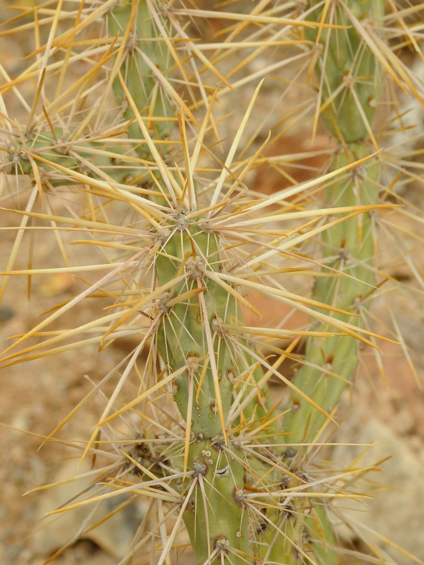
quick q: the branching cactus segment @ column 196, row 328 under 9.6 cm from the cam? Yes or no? No
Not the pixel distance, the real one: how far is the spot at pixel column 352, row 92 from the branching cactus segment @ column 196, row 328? 13.1 cm
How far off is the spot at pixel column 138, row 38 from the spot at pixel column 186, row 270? 9.8 cm
